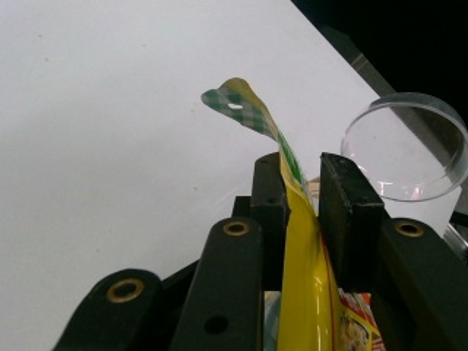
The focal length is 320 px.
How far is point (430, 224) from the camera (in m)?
0.41
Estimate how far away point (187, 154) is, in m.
0.30
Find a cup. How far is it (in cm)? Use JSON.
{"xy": [407, 144], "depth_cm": 21.3}
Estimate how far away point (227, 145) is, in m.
0.32
